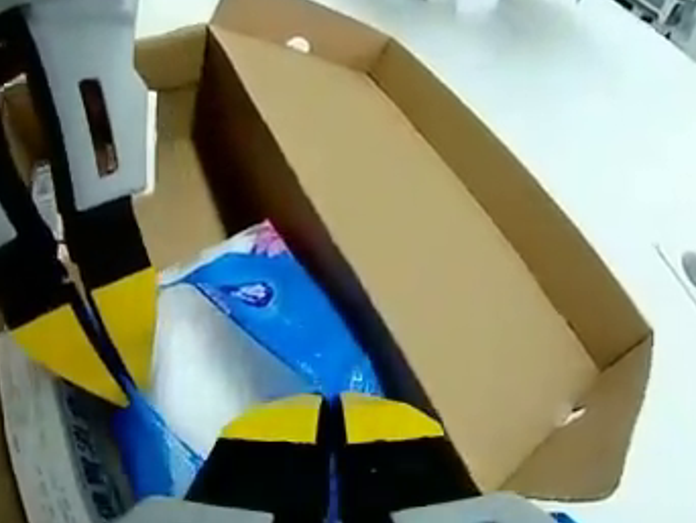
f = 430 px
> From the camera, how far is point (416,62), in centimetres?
31 cm or so.
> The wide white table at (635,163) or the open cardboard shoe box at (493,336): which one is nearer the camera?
The open cardboard shoe box, by the look of it.
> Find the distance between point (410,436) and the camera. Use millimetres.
Roughly 88 mm from the viewpoint.
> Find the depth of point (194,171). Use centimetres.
Estimated at 28 cm.
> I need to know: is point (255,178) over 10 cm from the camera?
yep
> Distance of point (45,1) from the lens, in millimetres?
Its depth is about 69 mm.
